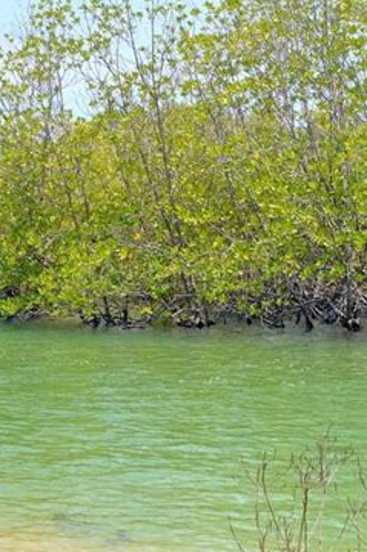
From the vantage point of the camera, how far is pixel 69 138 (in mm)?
34623

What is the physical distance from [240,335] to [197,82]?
26.0ft

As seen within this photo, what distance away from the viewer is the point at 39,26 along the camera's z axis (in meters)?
33.4

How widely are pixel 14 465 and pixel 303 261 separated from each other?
18759mm

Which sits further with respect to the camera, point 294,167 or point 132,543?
point 294,167

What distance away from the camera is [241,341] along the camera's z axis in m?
28.2

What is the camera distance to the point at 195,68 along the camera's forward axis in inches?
1192

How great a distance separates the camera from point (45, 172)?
35192mm

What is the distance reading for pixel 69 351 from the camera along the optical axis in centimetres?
2644

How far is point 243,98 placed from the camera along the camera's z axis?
29.3 meters

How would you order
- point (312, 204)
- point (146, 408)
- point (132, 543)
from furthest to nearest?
point (312, 204)
point (146, 408)
point (132, 543)

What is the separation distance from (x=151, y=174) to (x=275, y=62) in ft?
21.0

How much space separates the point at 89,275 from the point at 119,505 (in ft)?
74.0

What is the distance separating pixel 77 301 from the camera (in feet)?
107

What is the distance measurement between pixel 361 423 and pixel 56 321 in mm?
25011

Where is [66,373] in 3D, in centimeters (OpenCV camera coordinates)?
(-255, 213, 2157)

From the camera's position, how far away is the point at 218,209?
3205 centimetres

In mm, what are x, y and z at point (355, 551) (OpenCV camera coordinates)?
(1460, 2338, 8329)

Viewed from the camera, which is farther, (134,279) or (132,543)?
(134,279)

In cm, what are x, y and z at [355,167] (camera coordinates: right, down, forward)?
(470, -296, 2668)

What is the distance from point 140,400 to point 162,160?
16344 mm

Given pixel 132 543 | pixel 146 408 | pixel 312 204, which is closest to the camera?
pixel 132 543

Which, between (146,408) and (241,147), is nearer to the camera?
(146,408)
